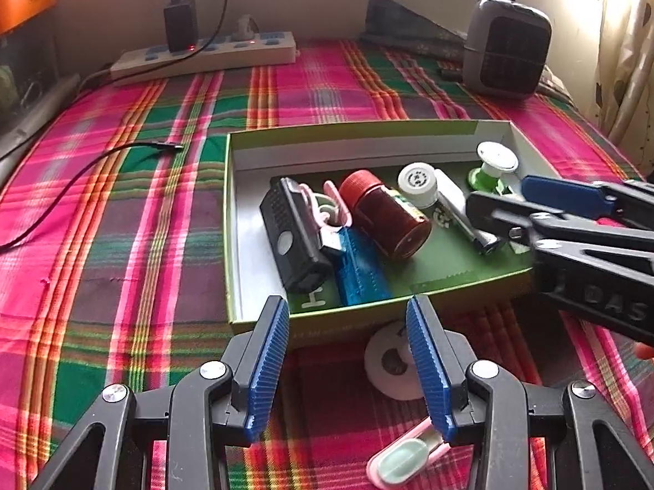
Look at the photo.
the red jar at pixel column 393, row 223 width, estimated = 29mm
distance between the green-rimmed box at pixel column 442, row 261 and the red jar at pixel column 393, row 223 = 46mm
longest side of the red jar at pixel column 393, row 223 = 61mm
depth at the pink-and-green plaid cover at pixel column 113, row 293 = 168mm
